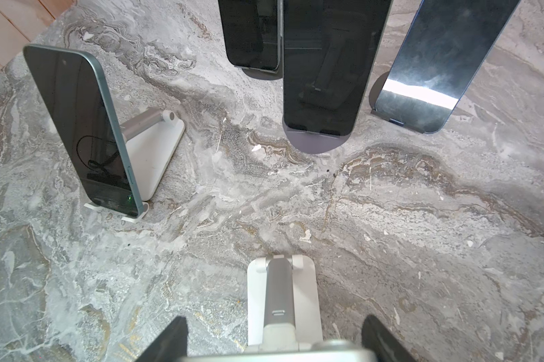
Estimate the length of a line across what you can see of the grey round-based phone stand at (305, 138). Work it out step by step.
Actual size ≈ 6.7 cm
Edge pixels: (285, 133), (339, 146)
Apparent size = √((339 - 285)² + (146 - 133)²) = 56 px
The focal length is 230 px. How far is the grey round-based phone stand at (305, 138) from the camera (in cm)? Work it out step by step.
Distance = focal length × actual size / apparent size = 230 × 6.7 / 56 = 27.5 cm
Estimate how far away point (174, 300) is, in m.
0.227
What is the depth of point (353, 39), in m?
0.162
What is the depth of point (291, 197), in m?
0.253
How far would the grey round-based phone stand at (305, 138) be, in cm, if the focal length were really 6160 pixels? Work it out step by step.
Distance = focal length × actual size / apparent size = 6160 × 6.7 / 56 = 737.0 cm
